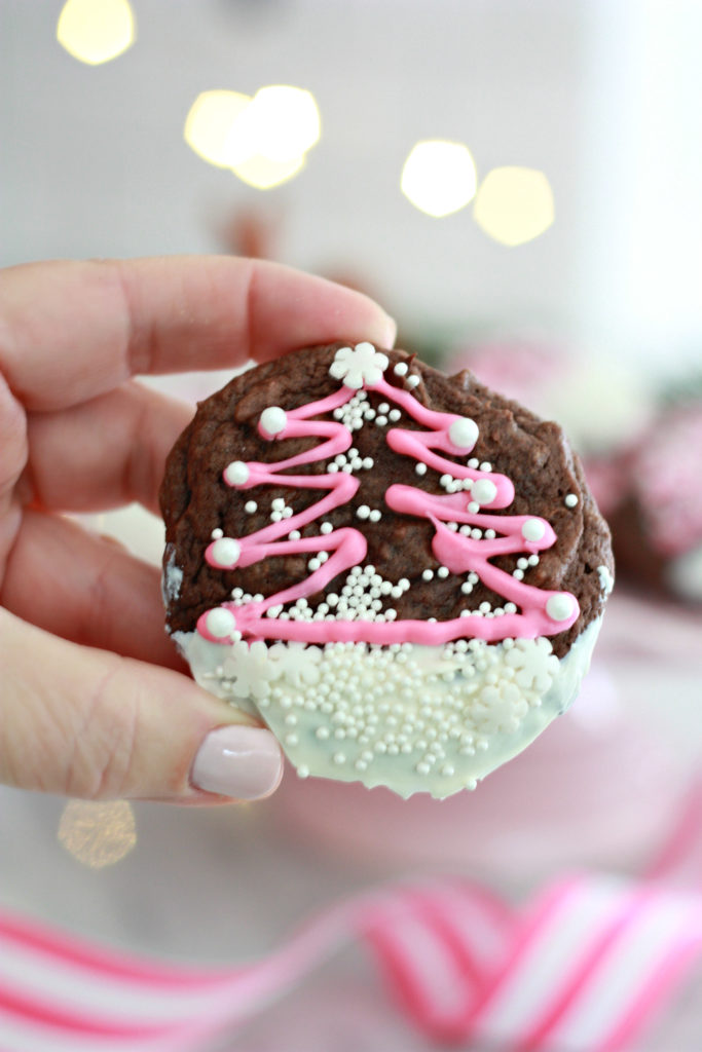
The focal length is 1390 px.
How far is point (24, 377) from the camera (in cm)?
22.2
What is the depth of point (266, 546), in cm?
20.0
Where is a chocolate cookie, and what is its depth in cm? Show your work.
Position in the image: (382, 564)
Opposite edges: (199, 412), (562, 709)
Apparent size = √((562 - 199)² + (709 - 412)²) = 469 px
Physical size ≈ 6.8 cm
Distance from the camera = focal length × physical size / apparent size = 1390 × 6.8 / 469 = 20.2 cm
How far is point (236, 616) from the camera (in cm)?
20.0
